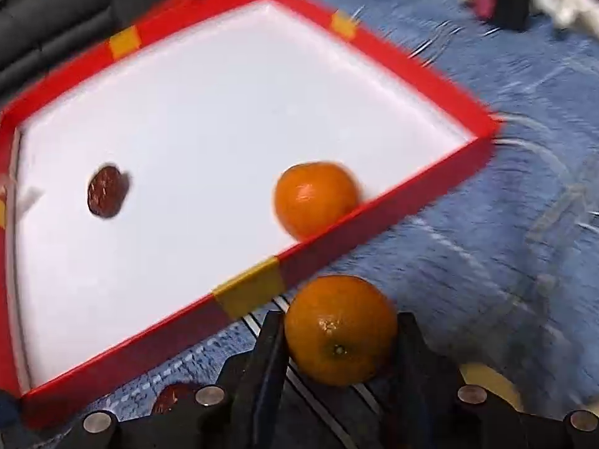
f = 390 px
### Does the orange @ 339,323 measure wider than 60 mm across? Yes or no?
no

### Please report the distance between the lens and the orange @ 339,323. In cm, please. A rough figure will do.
It's about 9 cm away.

